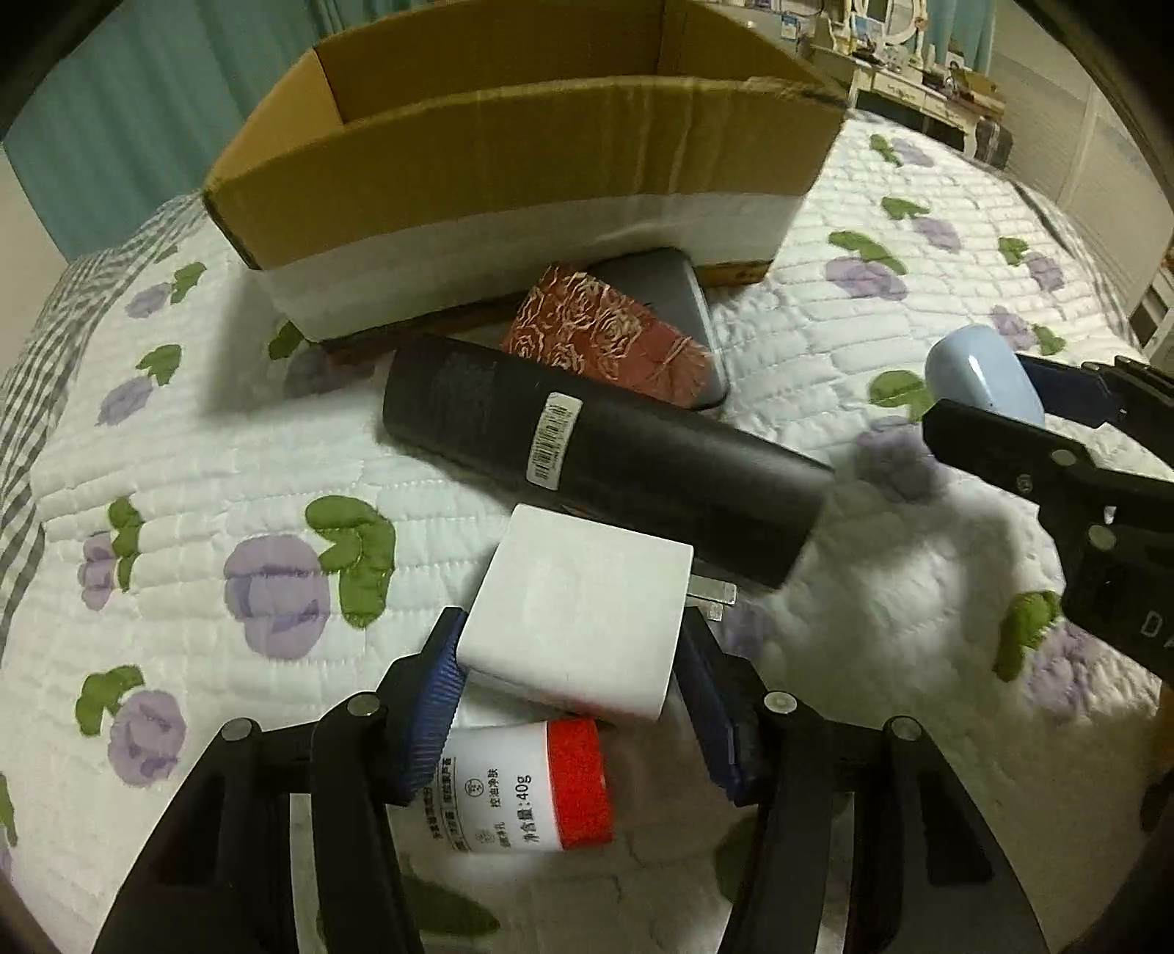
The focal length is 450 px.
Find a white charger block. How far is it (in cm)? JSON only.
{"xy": [577, 610], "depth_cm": 10.3}
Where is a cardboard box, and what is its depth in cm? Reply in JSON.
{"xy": [438, 153], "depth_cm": 9.3}
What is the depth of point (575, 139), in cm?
9.9
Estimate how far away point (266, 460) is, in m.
0.150
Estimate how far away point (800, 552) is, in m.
0.122
